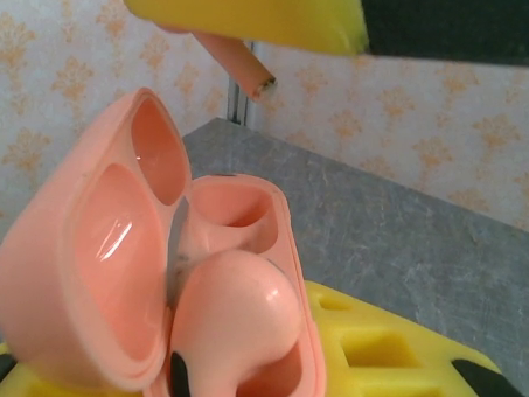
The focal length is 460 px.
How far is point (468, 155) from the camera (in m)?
0.665
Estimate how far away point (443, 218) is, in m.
0.609
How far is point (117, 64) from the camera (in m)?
0.584
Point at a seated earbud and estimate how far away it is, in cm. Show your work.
Location: (237, 317)
Edge pixels: (174, 320), (290, 349)
Size in pixels = sqrt((290 - 174)^2 + (349 - 320)^2) = 120 px
Actual size ≈ 1.5 cm
Depth = focal length * actual size / size in pixels = 460 * 1.5 / 120 = 5.8 cm
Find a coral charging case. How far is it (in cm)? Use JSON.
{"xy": [82, 313], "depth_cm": 4.8}
